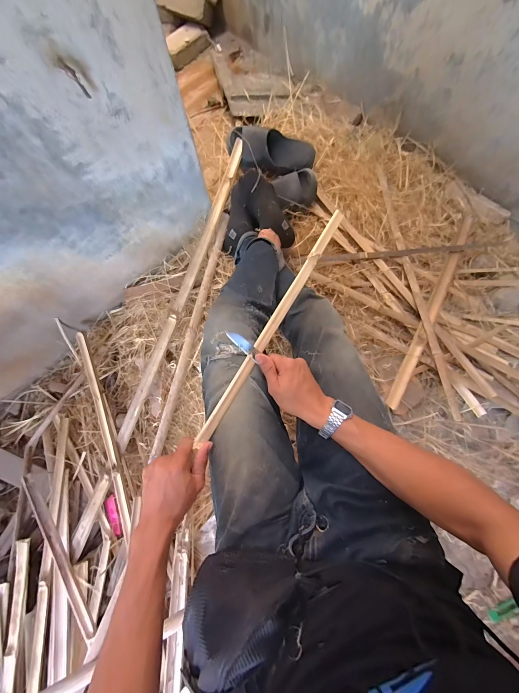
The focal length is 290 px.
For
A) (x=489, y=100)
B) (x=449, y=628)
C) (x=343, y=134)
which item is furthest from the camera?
(x=343, y=134)

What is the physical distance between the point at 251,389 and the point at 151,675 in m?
0.356

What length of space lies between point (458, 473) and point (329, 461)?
0.605ft

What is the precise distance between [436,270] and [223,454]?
32.76 inches

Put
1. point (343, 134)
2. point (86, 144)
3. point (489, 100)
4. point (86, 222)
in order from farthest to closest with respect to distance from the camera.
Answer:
point (343, 134), point (489, 100), point (86, 222), point (86, 144)

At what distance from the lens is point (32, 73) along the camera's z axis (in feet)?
1.409

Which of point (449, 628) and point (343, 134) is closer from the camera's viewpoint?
point (449, 628)

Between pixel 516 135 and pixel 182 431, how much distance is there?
49.79 inches

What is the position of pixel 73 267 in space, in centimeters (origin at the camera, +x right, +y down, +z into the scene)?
(-46.7, -19.9, 72.4)

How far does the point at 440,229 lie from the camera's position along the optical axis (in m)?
0.919

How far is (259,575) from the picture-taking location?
1.177 feet

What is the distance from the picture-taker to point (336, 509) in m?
0.429

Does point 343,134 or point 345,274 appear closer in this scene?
point 345,274

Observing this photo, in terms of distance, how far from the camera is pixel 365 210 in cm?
91.3

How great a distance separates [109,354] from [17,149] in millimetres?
542

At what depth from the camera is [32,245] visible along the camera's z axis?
0.610 meters

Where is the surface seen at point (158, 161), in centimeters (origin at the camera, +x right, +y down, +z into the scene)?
(-23.3, -42.7, 66.6)

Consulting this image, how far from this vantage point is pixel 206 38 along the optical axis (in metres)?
1.226

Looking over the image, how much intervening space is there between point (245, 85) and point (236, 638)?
1.537m

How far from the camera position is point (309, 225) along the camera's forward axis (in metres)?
0.930

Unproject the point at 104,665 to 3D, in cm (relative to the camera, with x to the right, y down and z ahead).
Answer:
(-16.9, 34.8, 31.4)

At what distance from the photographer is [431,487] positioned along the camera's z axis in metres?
0.382

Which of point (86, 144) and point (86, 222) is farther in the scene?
point (86, 222)
